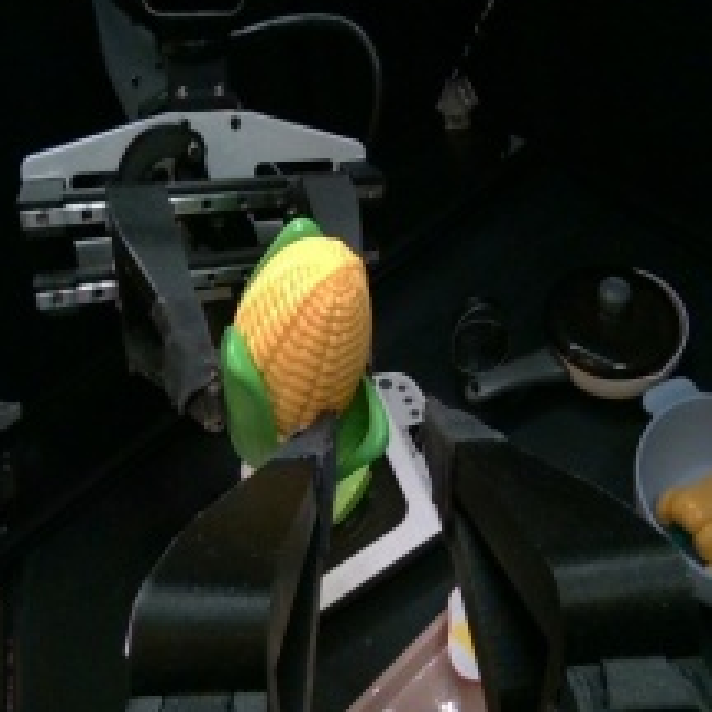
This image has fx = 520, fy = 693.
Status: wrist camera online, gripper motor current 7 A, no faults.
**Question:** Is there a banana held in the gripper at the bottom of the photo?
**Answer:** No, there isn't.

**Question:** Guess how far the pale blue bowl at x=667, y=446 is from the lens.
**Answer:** approx. 40.8 cm

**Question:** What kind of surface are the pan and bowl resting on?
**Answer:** They are on a dark, nearly black surface.

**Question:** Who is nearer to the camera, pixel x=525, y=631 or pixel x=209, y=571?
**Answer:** pixel x=209, y=571

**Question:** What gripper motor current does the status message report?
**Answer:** 7 A

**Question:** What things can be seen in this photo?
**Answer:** A toy corn cob, robot grippers, a small lidded pan, a bowl with something yellow-orange in it, a white-framed object with a dark middle, and part of a pinkish tray.

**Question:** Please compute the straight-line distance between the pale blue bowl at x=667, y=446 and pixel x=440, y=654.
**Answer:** approx. 22.0 cm

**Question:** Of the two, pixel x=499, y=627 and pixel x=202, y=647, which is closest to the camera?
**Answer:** pixel x=202, y=647

